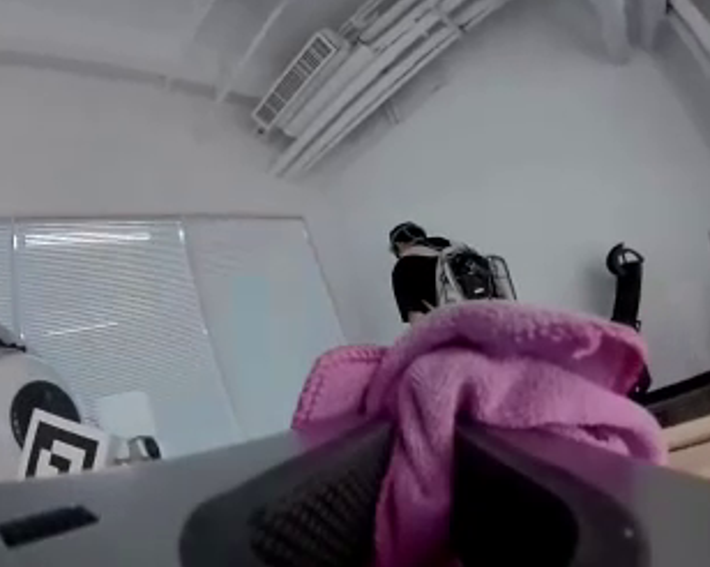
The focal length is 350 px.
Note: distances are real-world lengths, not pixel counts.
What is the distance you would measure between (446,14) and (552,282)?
178.0 centimetres

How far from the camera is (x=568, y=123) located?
1674 millimetres

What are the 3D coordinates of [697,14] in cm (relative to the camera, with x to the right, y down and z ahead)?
(142.4, -114.3, 77.2)

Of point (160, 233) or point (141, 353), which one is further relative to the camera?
point (160, 233)

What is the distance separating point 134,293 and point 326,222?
1.69 meters

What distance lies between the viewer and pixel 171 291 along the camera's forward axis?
2.19 m

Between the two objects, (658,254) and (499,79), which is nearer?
(658,254)

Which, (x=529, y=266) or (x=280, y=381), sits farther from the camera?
(x=280, y=381)

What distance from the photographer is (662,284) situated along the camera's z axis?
1441 millimetres

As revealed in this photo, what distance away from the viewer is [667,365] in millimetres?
1462

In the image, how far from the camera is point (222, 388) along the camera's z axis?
85.50 inches

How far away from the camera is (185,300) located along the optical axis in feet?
7.29

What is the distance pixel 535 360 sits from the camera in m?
0.10

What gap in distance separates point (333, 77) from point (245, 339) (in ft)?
6.18

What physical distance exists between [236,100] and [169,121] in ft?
2.18

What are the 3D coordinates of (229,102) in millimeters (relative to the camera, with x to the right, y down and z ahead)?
(-1188, -1597, 2889)

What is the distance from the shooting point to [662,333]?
4.819ft

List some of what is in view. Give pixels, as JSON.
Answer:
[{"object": "cloth", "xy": [482, 372]}]
